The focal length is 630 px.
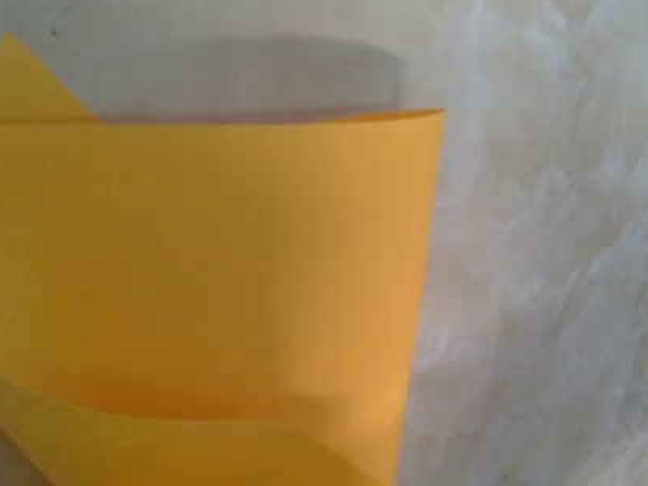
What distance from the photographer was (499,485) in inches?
7.24

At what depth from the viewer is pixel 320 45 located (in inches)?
3.91

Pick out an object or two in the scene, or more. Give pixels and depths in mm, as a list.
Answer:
- paper (168, 268): 83 mm

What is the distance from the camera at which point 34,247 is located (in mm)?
72

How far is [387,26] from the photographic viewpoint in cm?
11.0

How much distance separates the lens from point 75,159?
0.238 feet

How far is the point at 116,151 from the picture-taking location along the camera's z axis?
7.6 centimetres

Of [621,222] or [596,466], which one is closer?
[621,222]

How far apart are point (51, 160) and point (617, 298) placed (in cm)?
20.7

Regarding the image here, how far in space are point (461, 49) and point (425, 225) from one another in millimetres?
35

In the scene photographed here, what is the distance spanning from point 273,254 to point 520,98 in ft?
0.267

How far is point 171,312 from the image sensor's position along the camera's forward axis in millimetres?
85

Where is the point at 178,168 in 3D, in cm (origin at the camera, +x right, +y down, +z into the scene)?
(-1.9, -1.0, 8.2)

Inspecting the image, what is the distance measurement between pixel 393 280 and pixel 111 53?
0.065m

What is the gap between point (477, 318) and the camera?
0.500 ft

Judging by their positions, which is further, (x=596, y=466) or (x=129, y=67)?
(x=596, y=466)

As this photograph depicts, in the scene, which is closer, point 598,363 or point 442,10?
point 442,10

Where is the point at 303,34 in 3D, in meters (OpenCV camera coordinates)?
(-0.003, -0.031, 0.096)
